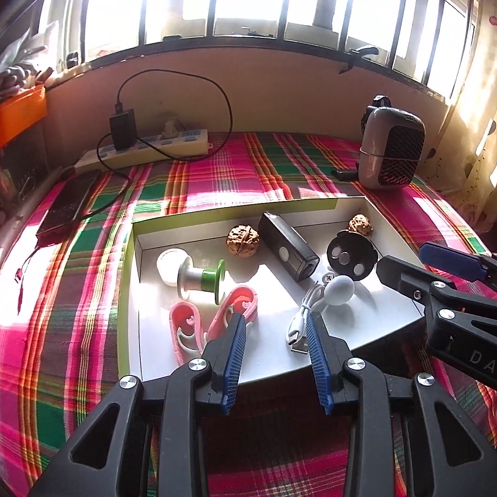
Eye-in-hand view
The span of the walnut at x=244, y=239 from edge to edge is 27 millimeters.
